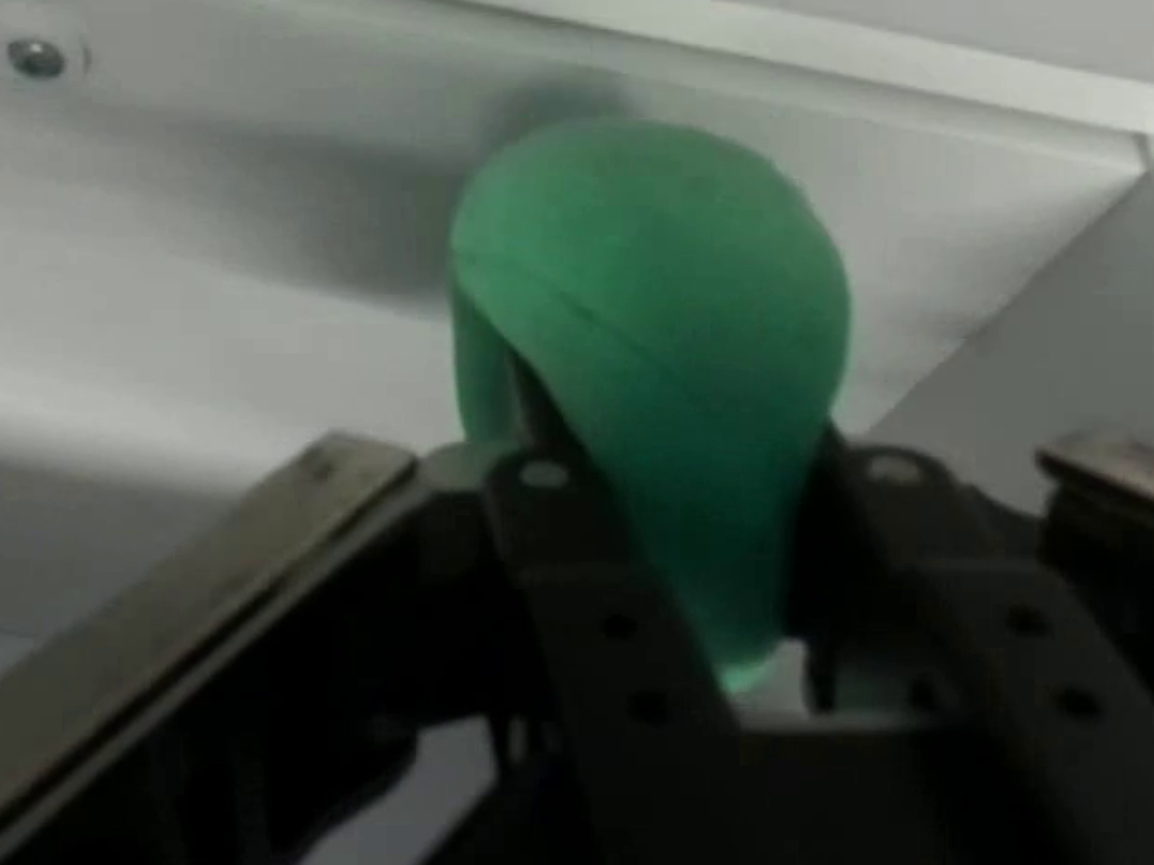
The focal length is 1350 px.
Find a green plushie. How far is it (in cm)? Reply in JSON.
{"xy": [665, 265], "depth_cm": 14.3}
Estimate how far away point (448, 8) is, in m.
0.183
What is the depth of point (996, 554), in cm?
11.0
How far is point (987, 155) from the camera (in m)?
0.198
